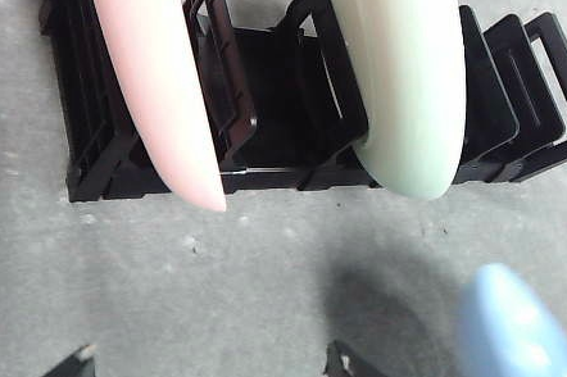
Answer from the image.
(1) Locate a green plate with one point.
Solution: (x=402, y=42)
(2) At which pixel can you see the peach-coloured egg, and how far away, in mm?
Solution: can't see any peach-coloured egg
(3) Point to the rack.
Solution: (x=293, y=82)
